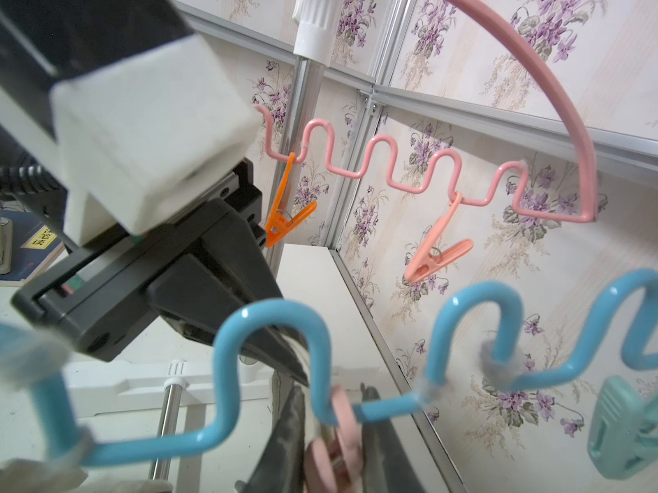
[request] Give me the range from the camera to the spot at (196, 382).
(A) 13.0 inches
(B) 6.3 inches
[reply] A
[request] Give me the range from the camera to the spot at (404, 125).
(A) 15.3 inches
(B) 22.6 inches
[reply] B
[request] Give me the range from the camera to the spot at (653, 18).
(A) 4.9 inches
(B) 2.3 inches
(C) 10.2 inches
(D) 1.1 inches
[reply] C
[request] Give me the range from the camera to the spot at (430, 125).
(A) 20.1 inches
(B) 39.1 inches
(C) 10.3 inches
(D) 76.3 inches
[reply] A
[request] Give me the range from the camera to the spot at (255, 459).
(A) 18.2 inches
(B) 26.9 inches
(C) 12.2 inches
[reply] C
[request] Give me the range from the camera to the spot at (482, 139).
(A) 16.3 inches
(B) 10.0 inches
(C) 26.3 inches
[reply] A
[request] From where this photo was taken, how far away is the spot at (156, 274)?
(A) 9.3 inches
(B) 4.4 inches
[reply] B
